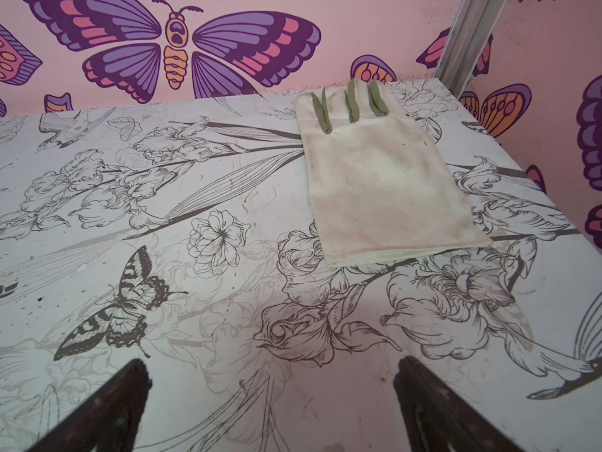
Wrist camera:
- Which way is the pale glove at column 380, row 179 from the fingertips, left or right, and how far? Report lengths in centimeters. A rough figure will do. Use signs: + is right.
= 10
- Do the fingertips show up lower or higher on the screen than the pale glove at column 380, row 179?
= lower
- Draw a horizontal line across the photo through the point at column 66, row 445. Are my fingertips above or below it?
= above
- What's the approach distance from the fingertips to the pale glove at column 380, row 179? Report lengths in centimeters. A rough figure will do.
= 18
